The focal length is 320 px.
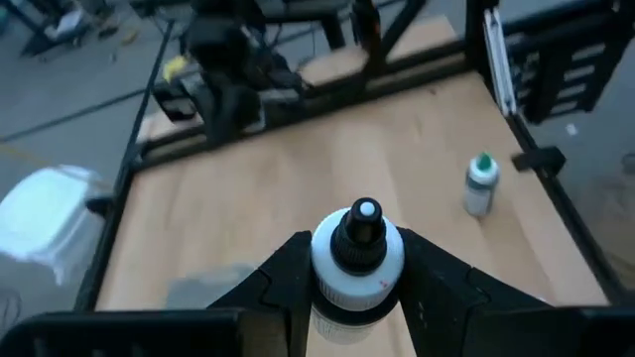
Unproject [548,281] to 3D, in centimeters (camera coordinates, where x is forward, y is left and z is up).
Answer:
(36.6, -26.2, -11.4)

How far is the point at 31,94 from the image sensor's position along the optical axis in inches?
131.57

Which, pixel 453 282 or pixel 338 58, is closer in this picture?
pixel 453 282

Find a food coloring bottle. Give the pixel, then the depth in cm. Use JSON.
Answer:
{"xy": [359, 252], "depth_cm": 7.9}

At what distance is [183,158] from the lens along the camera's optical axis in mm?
688

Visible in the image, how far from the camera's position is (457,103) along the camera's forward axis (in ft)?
1.768

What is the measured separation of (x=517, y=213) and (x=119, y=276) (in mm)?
648

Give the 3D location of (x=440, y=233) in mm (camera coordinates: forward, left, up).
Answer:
(434, -162, -70)

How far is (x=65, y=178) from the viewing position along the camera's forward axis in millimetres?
1208

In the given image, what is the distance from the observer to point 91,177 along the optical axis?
119.0 cm

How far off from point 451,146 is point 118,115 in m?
2.862

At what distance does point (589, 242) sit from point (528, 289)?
0.299ft

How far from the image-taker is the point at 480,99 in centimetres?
52.7

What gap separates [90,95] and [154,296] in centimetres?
315.7

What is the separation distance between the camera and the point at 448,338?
0.068 metres

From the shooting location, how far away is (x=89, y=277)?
0.581 metres

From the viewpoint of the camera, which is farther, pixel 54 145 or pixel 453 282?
pixel 54 145

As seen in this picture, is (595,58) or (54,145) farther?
(54,145)
